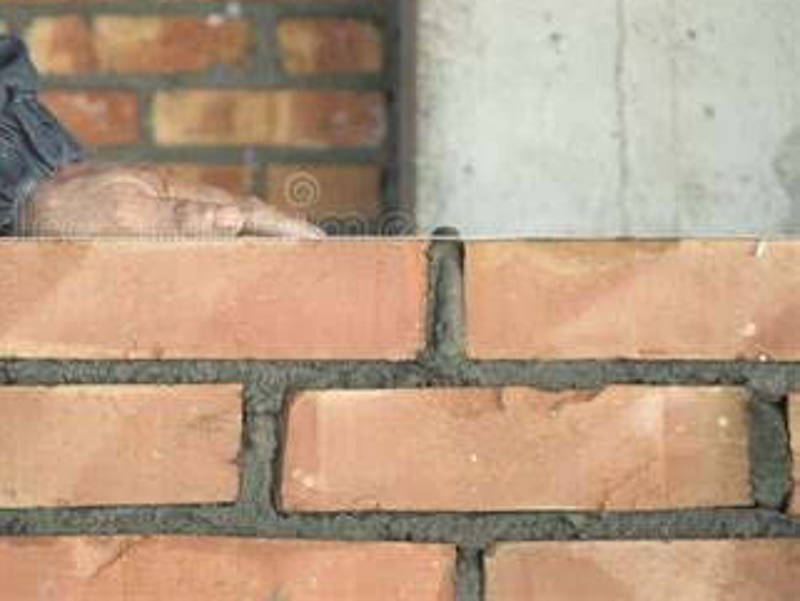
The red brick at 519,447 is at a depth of 1.5 metres.
